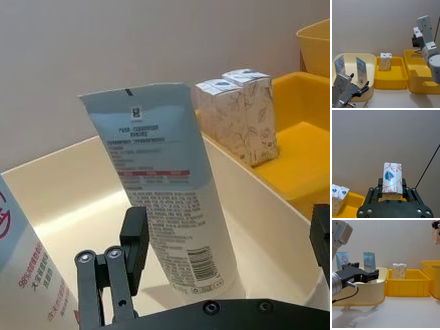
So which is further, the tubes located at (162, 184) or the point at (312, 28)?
The point at (312, 28)
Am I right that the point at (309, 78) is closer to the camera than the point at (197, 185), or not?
No
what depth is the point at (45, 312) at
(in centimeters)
24.5 centimetres
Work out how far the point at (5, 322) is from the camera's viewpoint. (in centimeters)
23.2 centimetres
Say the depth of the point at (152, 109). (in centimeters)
22.5 centimetres
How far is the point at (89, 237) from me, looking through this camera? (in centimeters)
44.2 centimetres
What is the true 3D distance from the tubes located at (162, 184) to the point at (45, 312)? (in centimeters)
10.1 centimetres
